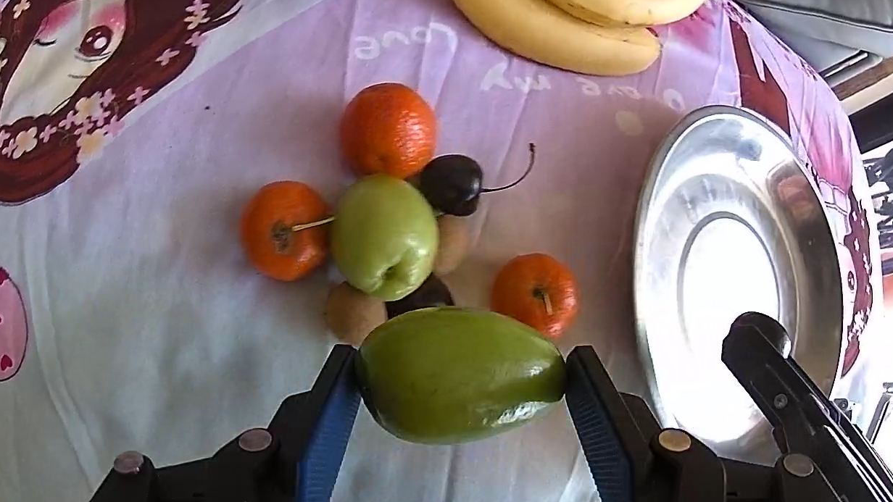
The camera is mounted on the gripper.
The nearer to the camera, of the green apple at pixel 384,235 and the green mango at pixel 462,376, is the green mango.
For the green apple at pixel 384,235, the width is 3.7 cm.
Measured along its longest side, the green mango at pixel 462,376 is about 5.0 cm.
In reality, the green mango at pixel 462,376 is 3.4 cm wide.
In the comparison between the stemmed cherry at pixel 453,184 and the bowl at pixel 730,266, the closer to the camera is the stemmed cherry.
